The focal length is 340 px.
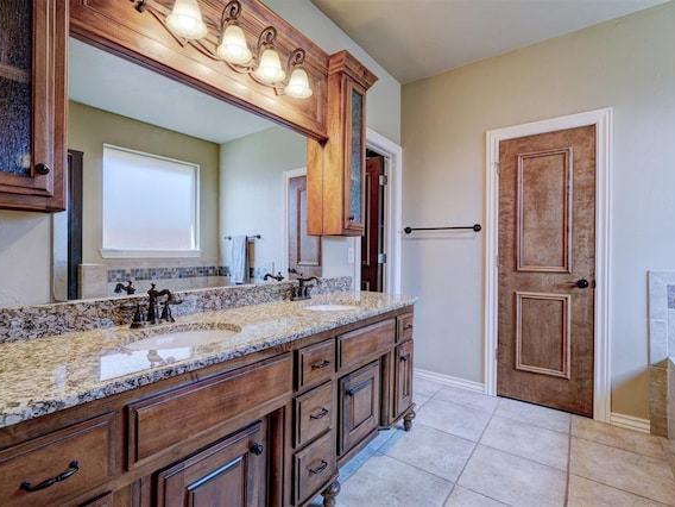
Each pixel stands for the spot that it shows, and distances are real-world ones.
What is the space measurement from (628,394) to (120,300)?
9.74 ft

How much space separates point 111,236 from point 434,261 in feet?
7.94

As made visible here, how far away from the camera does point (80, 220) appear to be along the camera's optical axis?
1.20 meters

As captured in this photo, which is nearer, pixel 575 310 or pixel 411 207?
pixel 575 310

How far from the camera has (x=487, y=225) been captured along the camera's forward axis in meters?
2.75

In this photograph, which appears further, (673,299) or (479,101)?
(479,101)

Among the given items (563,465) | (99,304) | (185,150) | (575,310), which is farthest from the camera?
(575,310)

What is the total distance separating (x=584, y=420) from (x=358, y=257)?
1.89 m

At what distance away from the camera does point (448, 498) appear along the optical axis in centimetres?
160

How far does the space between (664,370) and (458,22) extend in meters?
2.56

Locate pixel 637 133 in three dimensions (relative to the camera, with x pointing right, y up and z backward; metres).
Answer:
(1.92, 0.77, -2.25)

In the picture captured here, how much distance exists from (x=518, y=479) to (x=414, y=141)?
2.54m

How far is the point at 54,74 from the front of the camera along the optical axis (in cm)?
96

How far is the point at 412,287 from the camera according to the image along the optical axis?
311 cm

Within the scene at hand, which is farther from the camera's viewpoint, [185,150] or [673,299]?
[673,299]

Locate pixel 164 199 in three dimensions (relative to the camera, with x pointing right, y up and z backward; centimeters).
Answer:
(-75, 23, -147)

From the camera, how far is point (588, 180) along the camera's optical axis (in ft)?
7.86

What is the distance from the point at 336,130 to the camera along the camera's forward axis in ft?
7.02

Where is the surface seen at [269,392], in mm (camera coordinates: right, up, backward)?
(-234, -472, -1171)

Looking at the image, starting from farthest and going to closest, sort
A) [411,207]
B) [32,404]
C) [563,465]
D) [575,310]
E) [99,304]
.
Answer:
[411,207], [575,310], [563,465], [99,304], [32,404]

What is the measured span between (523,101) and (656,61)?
74 cm

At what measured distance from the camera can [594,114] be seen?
2.36 m

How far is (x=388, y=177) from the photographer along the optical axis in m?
3.15
